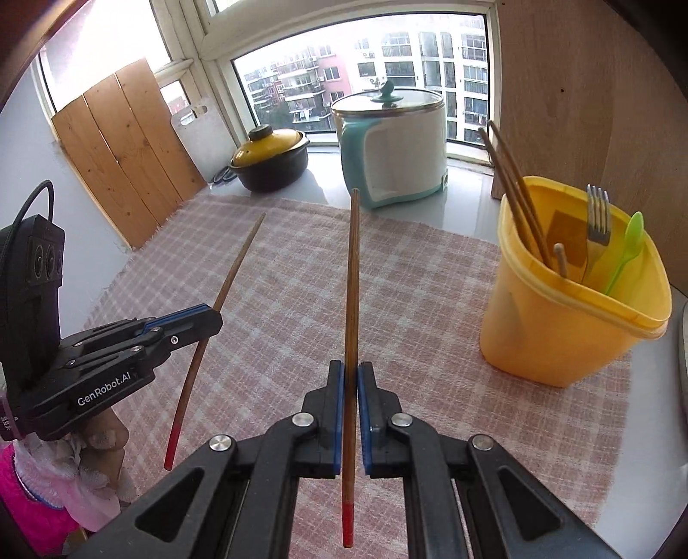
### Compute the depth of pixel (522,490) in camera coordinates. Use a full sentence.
From where the picture was taken, pixel (522,490) is about 4.4cm away.

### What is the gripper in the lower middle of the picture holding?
A wooden chopstick with a red end

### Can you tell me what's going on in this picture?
Two grippers, one held by a gloved hand, each hold a red-ended chopstick over a checked cloth by a window, with pots and a yellow container of utensils nearby.

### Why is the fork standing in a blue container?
The container is yellow, not blue.

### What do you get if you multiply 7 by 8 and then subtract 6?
50

